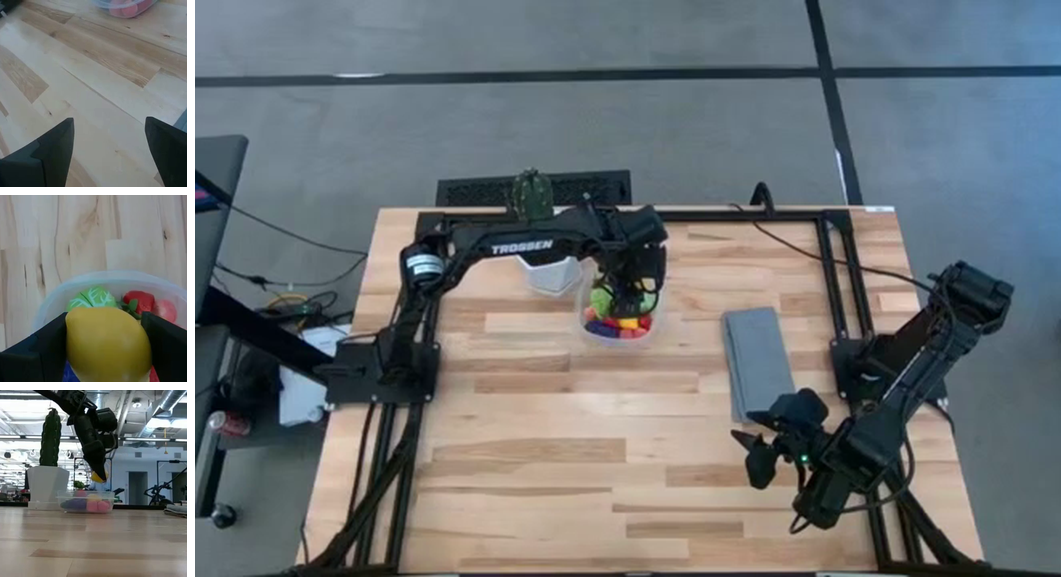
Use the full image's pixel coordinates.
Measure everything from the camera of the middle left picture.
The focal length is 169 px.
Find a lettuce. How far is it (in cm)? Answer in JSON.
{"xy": [92, 298], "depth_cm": 15.8}
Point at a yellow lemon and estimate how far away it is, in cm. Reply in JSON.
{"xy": [107, 343], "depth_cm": 7.5}
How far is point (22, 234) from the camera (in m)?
0.210
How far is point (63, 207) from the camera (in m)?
0.210
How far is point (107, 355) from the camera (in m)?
0.074
